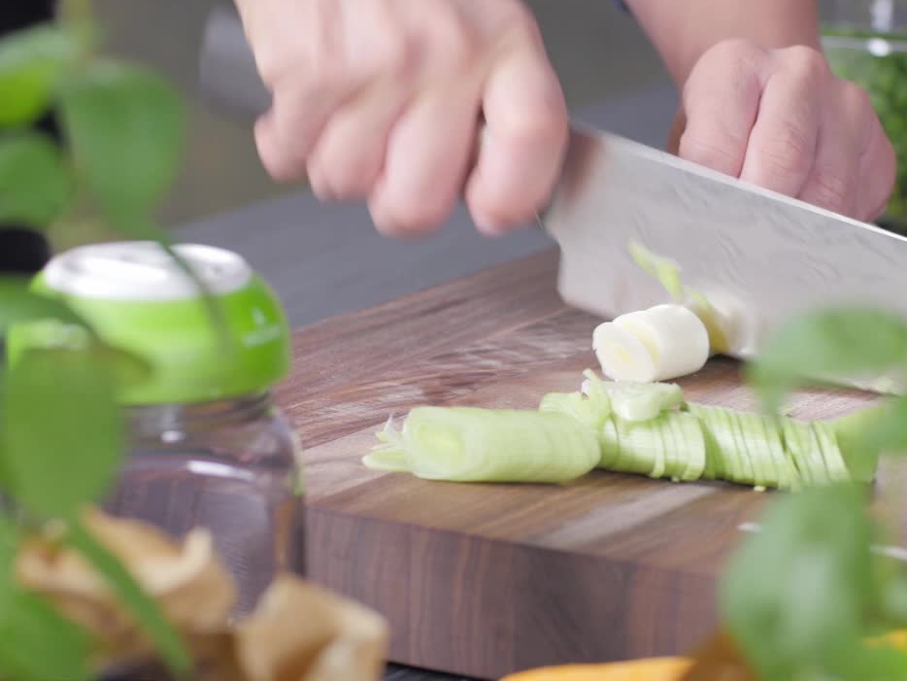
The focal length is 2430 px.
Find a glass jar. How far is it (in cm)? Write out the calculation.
Pixel: (194, 398)
Opposite edges: (123, 242), (272, 578)
Span in pixels = sqrt((272 - 123)**2 + (578 - 242)**2) = 368 px
Physical span ~ 7.9 cm
Distance = focal length * physical span / span in pixels = 2430 * 7.9 / 368 = 52.2 cm
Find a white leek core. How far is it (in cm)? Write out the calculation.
Pixel: (652, 344)
Opposite edges: (594, 350), (707, 338)
Span in pixels = sqrt((707 - 594)**2 + (350 - 338)**2) = 114 px
Physical span ~ 3.7 cm
Distance = focal length * physical span / span in pixels = 2430 * 3.7 / 114 = 78.9 cm
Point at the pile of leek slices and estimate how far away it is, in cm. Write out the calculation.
Pixel: (624, 441)
Opposite edges: (378, 437), (874, 456)
Span in pixels = sqrt((874 - 378)**2 + (456 - 437)**2) = 496 px
Physical span ~ 14.2 cm
Distance = focal length * physical span / span in pixels = 2430 * 14.2 / 496 = 69.6 cm
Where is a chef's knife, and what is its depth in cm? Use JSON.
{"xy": [782, 265], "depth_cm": 78.1}
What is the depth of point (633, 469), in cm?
69.8
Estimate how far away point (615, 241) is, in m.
0.83
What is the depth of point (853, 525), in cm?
36.2
